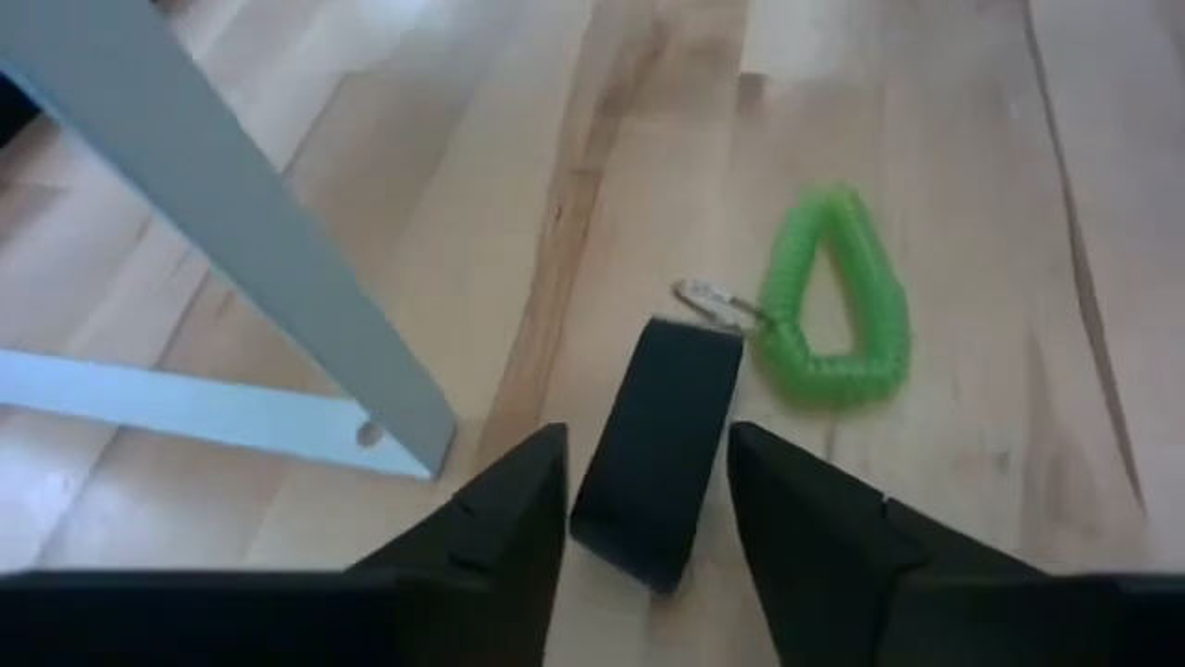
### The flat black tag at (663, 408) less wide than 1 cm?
No

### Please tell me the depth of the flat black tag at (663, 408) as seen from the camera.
11.3 cm

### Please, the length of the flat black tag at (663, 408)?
4.9 cm

